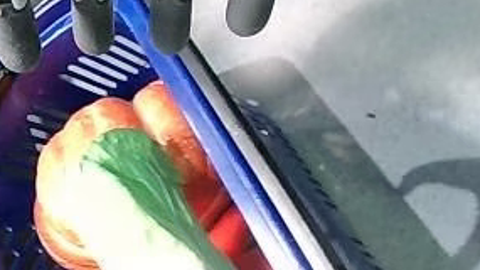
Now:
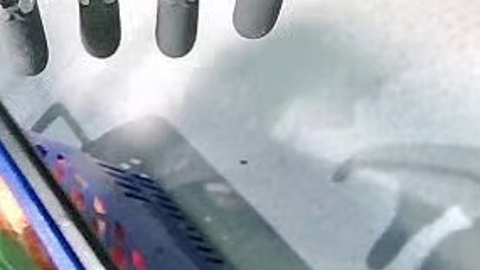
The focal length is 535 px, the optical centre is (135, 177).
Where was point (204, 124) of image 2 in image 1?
[333, 71]
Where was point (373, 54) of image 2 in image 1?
out of view
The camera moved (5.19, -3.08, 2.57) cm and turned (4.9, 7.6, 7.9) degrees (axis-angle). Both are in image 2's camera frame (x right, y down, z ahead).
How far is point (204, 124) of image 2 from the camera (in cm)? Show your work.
In image 1: (333, 71)
Lens distortion: small
Without the rotation = (333, 71) rotated by (-4.9, -7.6, -7.9) degrees = (241, 101)
Disparity in x = 241 - 204 = 37 px
Pixels from centre = 241 - 135 = 106 px
Depth = (focal length × move right - pixels from centre × move ahead) / disparity = (535 × 5.19 - 106 × 2.57) / 37 = (2776.65 - 272.42) / 37 = 2504.23 / 37 = 67.7 cm
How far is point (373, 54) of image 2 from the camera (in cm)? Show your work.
In image 1: out of view, so can't triangulate
Estimated depth ≈ 59.2 cm
